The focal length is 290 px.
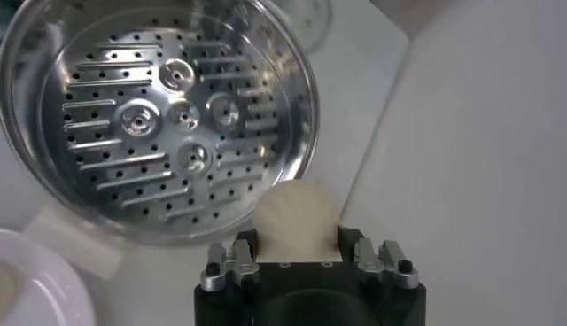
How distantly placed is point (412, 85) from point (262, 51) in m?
0.37

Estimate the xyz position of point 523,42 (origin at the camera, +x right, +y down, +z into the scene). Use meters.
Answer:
(0.344, -0.183, 0.419)

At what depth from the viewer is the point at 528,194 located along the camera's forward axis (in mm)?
386

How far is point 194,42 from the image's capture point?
14.89 inches

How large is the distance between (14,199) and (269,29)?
1.356ft

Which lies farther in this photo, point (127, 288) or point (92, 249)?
point (127, 288)

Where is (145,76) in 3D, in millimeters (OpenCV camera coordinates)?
(-167, -109, 345)

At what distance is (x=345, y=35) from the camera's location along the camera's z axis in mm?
666

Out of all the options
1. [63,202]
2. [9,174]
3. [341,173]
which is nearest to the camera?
[63,202]

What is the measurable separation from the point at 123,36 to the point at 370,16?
22.94 inches

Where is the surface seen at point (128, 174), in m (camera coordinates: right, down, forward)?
(-0.174, 0.007, 0.321)

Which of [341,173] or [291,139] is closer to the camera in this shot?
[291,139]

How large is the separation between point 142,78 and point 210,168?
0.13 m

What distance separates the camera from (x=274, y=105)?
39.9 centimetres

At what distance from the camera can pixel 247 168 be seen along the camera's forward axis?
1.217 ft

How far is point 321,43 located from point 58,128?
51.3 centimetres

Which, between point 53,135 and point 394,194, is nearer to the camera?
point 53,135

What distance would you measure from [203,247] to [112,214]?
0.19 m

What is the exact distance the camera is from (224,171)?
0.36 metres

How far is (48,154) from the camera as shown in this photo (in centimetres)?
29.2

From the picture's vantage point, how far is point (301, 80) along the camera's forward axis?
356mm

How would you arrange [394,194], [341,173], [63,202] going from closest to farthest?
[63,202] < [394,194] < [341,173]

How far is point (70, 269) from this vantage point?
1.248 ft
